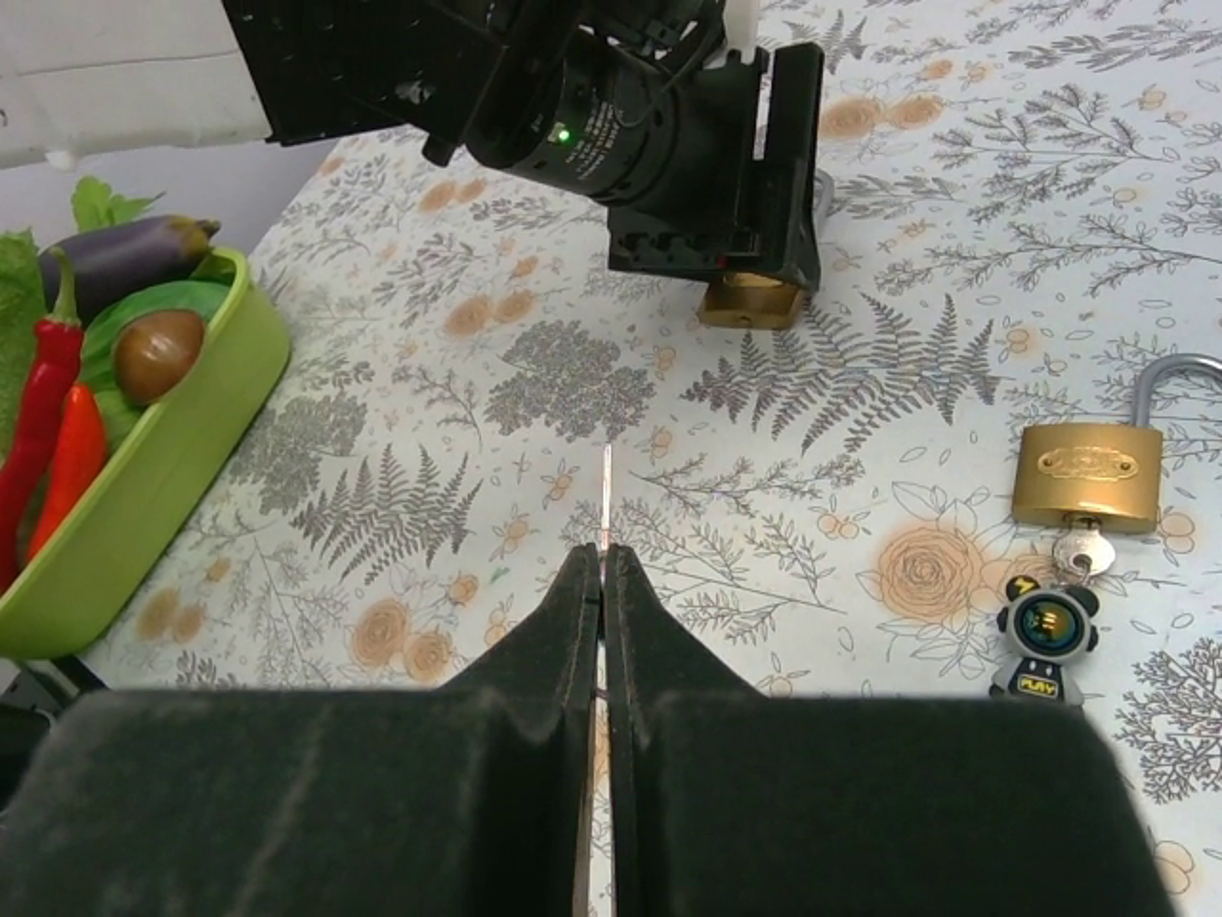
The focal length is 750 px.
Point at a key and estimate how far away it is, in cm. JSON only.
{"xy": [1083, 554], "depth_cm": 27.7}
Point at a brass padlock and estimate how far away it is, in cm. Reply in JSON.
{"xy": [1096, 472], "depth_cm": 28.2}
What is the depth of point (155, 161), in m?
0.74
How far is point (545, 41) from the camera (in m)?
0.24
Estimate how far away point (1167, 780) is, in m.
0.24
